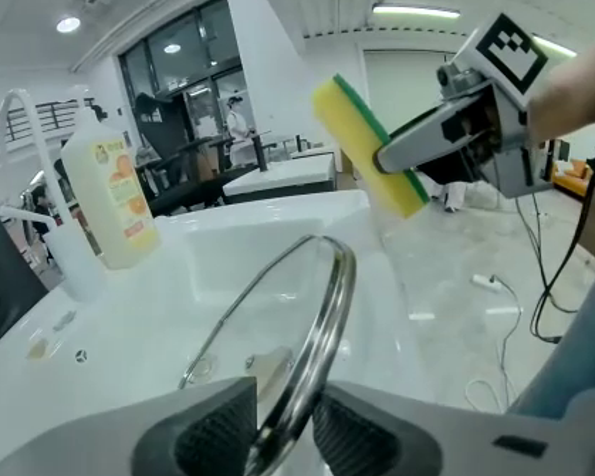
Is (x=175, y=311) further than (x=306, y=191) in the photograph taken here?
No

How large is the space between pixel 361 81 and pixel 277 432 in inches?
176.63

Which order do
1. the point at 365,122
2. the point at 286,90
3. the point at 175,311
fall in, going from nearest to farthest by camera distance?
the point at 365,122 < the point at 175,311 < the point at 286,90

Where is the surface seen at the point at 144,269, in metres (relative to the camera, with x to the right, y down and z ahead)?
(-0.258, 0.046, 0.308)

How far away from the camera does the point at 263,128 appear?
364.2 cm

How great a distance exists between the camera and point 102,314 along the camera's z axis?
0.220 meters

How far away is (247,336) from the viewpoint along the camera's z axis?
12.83 inches

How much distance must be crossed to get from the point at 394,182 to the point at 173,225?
426 mm

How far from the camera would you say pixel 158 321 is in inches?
11.98

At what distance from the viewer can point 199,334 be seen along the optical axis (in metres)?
0.336

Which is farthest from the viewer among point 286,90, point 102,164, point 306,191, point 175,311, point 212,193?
point 286,90

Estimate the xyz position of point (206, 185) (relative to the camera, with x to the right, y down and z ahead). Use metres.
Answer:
(-0.620, -0.376, 1.409)

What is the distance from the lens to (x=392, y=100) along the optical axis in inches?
131.11

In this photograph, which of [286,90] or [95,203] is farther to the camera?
[286,90]

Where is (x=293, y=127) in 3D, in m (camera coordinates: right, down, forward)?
(-0.056, -1.945, 3.625)

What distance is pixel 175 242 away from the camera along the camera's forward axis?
1.247 feet

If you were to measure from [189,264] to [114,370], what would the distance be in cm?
23.3

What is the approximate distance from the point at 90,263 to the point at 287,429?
340mm

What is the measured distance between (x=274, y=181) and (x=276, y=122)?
336.9 centimetres

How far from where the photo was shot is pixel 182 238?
0.391m

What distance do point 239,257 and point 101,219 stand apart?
0.243m

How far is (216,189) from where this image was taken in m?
1.452

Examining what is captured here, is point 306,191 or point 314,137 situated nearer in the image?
point 306,191
